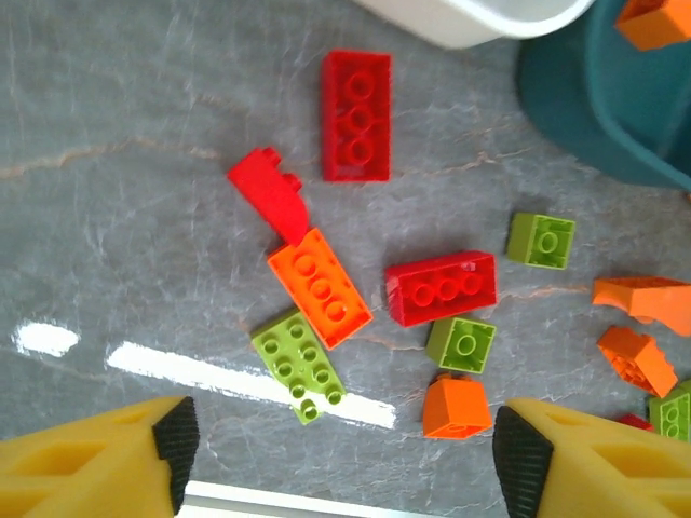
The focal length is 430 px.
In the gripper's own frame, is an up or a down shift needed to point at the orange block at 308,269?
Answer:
down
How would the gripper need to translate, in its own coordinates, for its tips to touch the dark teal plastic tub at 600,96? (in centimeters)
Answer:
right by 12, then up by 5, then forward by 15
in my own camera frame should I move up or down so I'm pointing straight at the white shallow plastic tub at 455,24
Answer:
up
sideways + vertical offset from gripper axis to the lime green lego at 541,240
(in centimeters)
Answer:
right by 12, then down by 3
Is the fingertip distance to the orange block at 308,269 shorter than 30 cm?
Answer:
yes
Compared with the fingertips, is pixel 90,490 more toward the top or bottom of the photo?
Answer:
bottom
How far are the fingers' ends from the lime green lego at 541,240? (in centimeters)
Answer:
21
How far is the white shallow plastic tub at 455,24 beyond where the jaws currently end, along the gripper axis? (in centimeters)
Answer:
16
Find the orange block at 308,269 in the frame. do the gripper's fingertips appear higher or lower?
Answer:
lower
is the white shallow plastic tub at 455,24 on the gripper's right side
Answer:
yes
